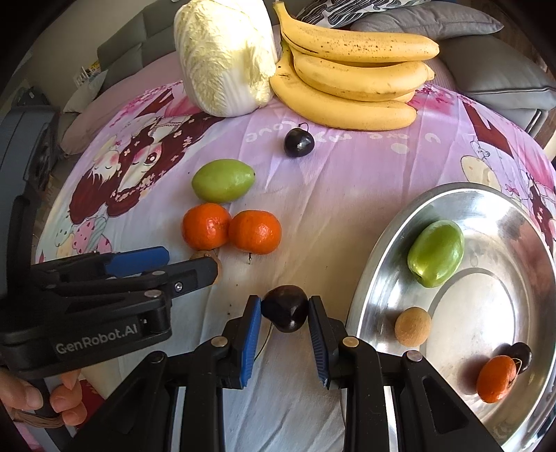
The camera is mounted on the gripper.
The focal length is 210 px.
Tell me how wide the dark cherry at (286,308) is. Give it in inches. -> 1.1 inches
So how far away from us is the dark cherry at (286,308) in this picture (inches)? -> 4.5 inches
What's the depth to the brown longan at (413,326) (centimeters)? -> 10.5 centimeters
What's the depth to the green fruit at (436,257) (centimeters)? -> 10.6 centimeters
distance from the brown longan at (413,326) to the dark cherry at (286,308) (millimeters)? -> 79 millimeters
